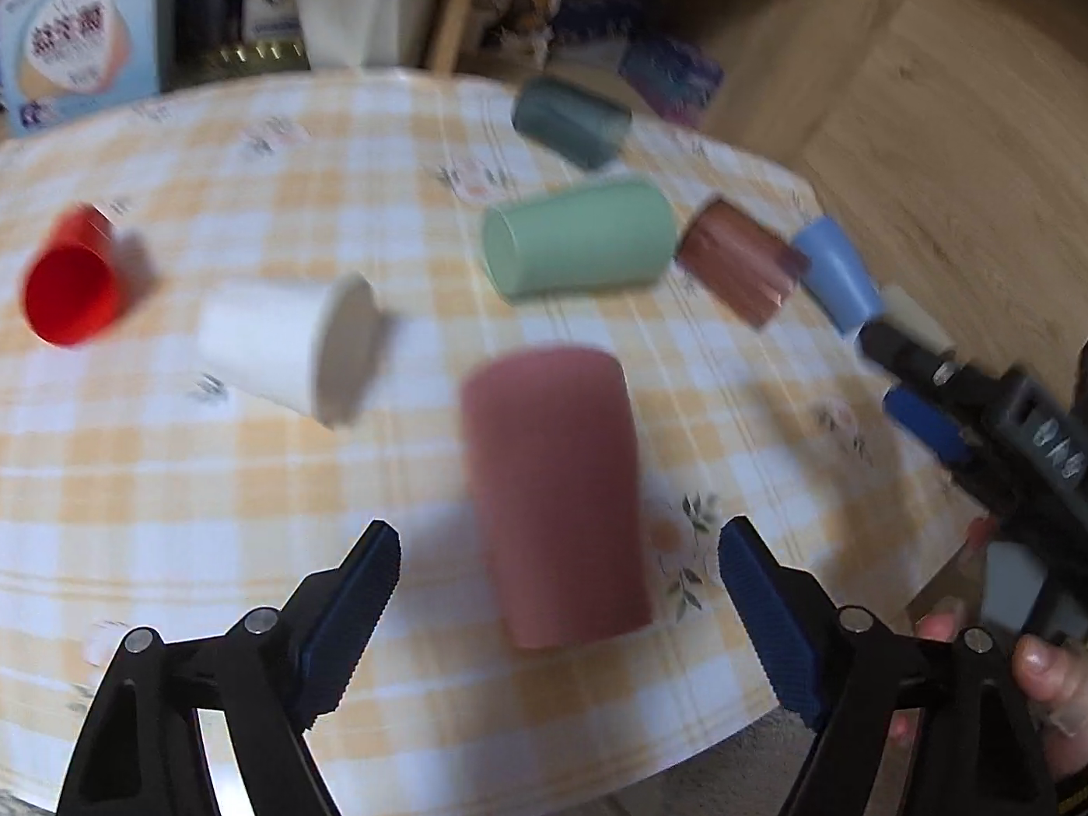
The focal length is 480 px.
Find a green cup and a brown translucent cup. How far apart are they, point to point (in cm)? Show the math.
Green cup: at (596, 236), depth ≈ 26.1 cm
Brown translucent cup: at (739, 257), depth ≈ 32.0 cm
Gap across the image ≈ 11.0 cm
Depth gap = 32.0 − 26.1 = 5.9 cm
Distance = √(gap across the image² + depth gap²) = √(11.0² + 5.9²) = 12.5 cm
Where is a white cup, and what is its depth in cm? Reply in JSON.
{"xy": [298, 345], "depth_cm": 15.8}
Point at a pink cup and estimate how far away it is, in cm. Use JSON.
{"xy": [561, 588], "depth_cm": 15.5}
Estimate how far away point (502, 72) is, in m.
0.555
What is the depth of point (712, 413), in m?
0.287
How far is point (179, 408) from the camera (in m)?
0.178
